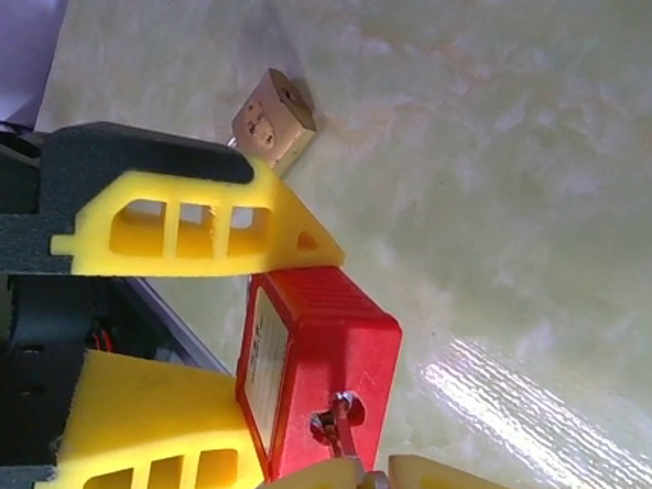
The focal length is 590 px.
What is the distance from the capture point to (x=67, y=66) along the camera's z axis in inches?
21.27

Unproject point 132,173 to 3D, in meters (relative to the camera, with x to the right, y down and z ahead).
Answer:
(-0.033, -0.012, 0.105)

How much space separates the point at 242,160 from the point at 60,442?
0.07 m

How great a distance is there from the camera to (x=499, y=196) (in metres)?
0.23

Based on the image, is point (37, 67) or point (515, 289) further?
point (37, 67)

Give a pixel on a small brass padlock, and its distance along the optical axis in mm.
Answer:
(275, 117), 300 mm

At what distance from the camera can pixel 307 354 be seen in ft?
0.34

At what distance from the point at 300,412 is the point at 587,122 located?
15.6 cm

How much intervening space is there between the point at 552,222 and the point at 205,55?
25.8cm

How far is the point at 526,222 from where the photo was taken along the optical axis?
217 mm

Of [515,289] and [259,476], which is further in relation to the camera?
[515,289]

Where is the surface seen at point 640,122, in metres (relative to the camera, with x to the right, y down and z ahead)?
(0.105, -0.041, 0.191)

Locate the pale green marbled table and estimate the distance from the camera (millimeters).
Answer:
(602,114), 200 millimeters

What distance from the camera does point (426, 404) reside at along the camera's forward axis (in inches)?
9.47

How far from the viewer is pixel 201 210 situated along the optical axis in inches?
4.87

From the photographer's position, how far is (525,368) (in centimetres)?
21.2

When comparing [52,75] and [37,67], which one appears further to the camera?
[37,67]

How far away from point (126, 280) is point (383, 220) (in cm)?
23.2

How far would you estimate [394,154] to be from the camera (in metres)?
0.27
